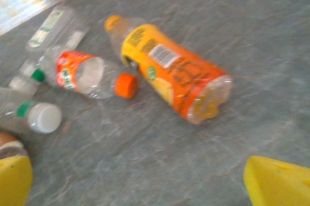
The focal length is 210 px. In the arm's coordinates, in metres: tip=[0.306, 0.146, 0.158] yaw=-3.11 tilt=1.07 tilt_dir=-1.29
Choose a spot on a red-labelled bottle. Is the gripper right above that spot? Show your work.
Red-labelled bottle: at (88, 77)
Going straight down, the gripper lands at: (198, 194)
Offset right in the image ~ -0.113 m
Offset up in the image ~ 0.139 m
Image right, in the arm's axes = (cos(yaw), sin(yaw)) = (cos(-3.11), sin(-3.11)) = (-1.000, -0.032)
Image up, in the arm's axes = (-sin(yaw), cos(yaw)) = (0.032, -1.000)
Move = offset right * image right + offset up * image up = -0.113 * (-1.000, -0.032) + 0.139 * (0.032, -1.000) = (0.117, -0.135) m
Goal = tip + move = (0.306, 0.146) + (0.117, -0.135) = (0.423, 0.011) m
Length of the move = sqrt(0.117**2 + (-0.135)**2) = 0.179 m
Lined up (within 0.02 m)? 0.179 >= 0.02, so no
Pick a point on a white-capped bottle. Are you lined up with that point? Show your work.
White-capped bottle: at (12, 109)
Going straight down, the gripper lands at: (198, 194)
Offset right in the image ~ -0.234 m
Offset up in the image ~ 0.111 m
Image right, in the arm's axes = (cos(yaw), sin(yaw)) = (cos(-3.11), sin(-3.11)) = (-1.000, -0.032)
Image up, in the arm's axes = (-sin(yaw), cos(yaw)) = (0.032, -1.000)
Move = offset right * image right + offset up * image up = -0.234 * (-1.000, -0.032) + 0.111 * (0.032, -1.000) = (0.238, -0.104) m
Goal = tip + move = (0.306, 0.146) + (0.238, -0.104) = (0.544, 0.042) m
Length of the move = sqrt(0.238**2 + (-0.104)**2) = 0.260 m
Lined up (within 0.02 m)? 0.260 >= 0.02, so no
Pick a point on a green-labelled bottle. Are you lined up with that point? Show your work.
Green-labelled bottle: at (56, 28)
Going straight down, the gripper lands at: (198, 194)
Offset right in the image ~ -0.181 m
Offset up in the image ~ 0.245 m
Image right, in the arm's axes = (cos(yaw), sin(yaw)) = (cos(-3.11), sin(-3.11)) = (-1.000, -0.032)
Image up, in the arm's axes = (-sin(yaw), cos(yaw)) = (0.032, -1.000)
Move = offset right * image right + offset up * image up = -0.181 * (-1.000, -0.032) + 0.245 * (0.032, -1.000) = (0.189, -0.239) m
Goal = tip + move = (0.306, 0.146) + (0.189, -0.239) = (0.495, -0.093) m
Length of the move = sqrt(0.189**2 + (-0.239)**2) = 0.305 m
Lined up (within 0.02 m)? 0.305 >= 0.02, so no
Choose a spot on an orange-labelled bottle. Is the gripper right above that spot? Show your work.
Orange-labelled bottle: at (170, 73)
Going straight down, the gripper lands at: (198, 194)
Offset right in the image ~ -0.001 m
Offset up in the image ~ 0.104 m
Image right, in the arm's axes = (cos(yaw), sin(yaw)) = (cos(-3.11), sin(-3.11)) = (-1.000, -0.032)
Image up, in the arm's axes = (-sin(yaw), cos(yaw)) = (0.032, -1.000)
Move = offset right * image right + offset up * image up = -0.001 * (-1.000, -0.032) + 0.104 * (0.032, -1.000) = (0.004, -0.104) m
Goal = tip + move = (0.306, 0.146) + (0.004, -0.104) = (0.310, 0.042) m
Length of the move = sqrt(0.004**2 + (-0.104)**2) = 0.104 m
Lined up (within 0.02 m)? 0.104 >= 0.02, so no
